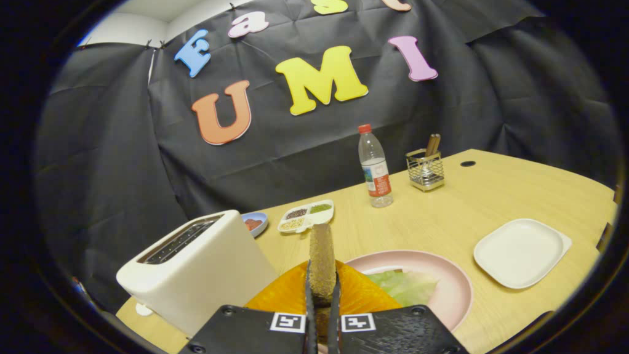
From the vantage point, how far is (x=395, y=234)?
35.1cm

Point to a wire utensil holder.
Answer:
[424, 170]

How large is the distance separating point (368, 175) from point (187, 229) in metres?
0.425

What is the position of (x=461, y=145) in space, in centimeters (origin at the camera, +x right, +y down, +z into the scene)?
(74.2, -18.0, 78.9)

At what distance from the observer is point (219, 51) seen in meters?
0.773

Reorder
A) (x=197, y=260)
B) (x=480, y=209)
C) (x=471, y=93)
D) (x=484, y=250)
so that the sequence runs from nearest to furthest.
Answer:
(x=197, y=260)
(x=484, y=250)
(x=480, y=209)
(x=471, y=93)

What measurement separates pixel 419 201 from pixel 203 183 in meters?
0.931

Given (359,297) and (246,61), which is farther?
(246,61)

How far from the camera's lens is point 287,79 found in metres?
0.810

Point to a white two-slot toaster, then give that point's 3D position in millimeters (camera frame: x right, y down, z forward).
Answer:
[195, 265], at (-120, 100, 150)

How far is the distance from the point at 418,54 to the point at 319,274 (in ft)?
3.624

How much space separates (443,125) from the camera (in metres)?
0.795

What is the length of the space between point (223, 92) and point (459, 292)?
3.681ft

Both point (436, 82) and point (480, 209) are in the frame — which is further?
point (436, 82)

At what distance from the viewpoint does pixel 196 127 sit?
85.1 centimetres

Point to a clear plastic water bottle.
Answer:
[375, 167]

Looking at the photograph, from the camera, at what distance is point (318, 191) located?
89.5 cm

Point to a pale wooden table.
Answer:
(454,213)

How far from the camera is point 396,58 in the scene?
737 mm

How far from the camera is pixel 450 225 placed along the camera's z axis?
0.298 m

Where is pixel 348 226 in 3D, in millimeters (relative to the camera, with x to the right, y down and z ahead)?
(79, 137, 462)
